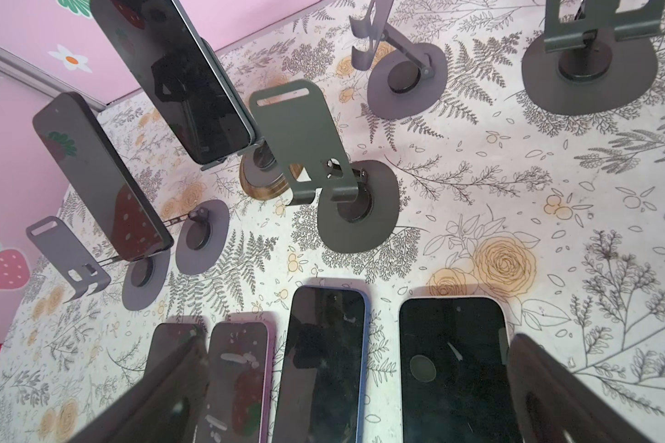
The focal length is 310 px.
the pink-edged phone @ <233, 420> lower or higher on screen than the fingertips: lower
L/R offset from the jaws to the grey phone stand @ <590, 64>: 7 in to the right
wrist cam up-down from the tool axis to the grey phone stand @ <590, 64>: 2 in up
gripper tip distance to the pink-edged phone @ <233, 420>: 9 in
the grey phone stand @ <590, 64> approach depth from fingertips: 7 in
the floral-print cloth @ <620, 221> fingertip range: 8 in
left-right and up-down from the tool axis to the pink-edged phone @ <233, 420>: 4 in to the left / 7 in down
